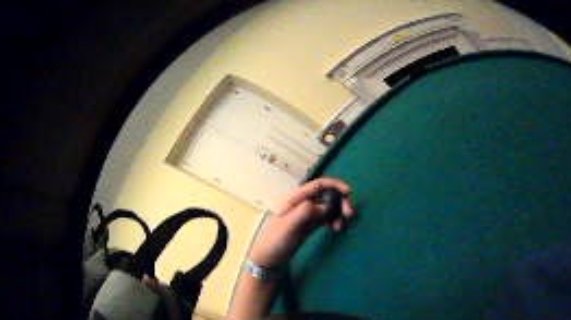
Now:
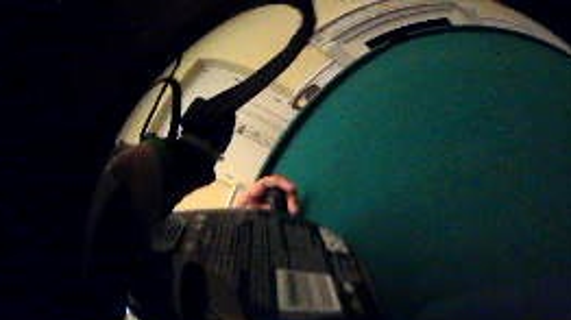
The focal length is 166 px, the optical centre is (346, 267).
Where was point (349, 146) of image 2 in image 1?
[396, 164]
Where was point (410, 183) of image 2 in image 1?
[462, 185]
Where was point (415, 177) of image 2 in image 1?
[465, 181]
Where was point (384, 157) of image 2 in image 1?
[434, 169]
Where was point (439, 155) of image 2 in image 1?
[481, 164]
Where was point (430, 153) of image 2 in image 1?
[474, 163]
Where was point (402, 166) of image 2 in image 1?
[452, 174]
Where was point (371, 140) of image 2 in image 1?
[418, 158]
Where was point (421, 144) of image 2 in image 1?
[465, 158]
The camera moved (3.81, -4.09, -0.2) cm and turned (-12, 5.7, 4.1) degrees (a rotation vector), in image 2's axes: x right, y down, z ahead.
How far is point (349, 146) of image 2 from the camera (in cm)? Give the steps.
Same point in image 1: (396, 164)
Lens distortion: too large to triangulate
Depth by eye ≈ 18.8 cm
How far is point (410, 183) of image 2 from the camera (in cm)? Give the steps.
Same point in image 1: (462, 185)
Lens distortion: too large to triangulate
Depth by eye ≈ 11.0 cm
